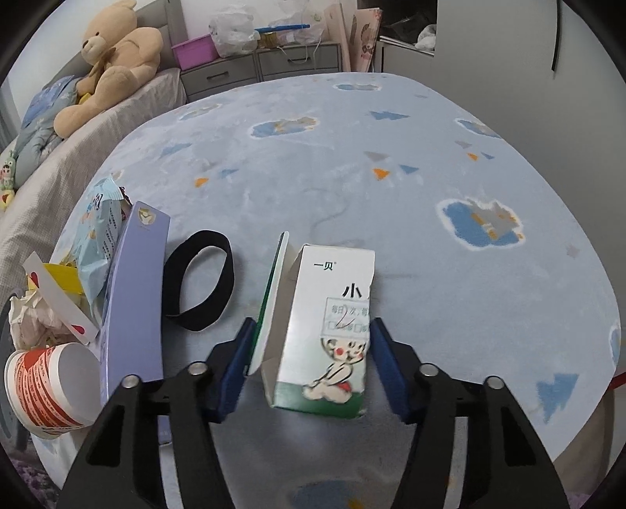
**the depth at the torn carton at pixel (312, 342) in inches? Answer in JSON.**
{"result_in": 3.9}

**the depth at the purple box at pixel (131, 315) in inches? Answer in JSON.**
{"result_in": 3.7}

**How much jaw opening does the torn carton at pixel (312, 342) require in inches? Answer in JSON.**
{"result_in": 2.0}

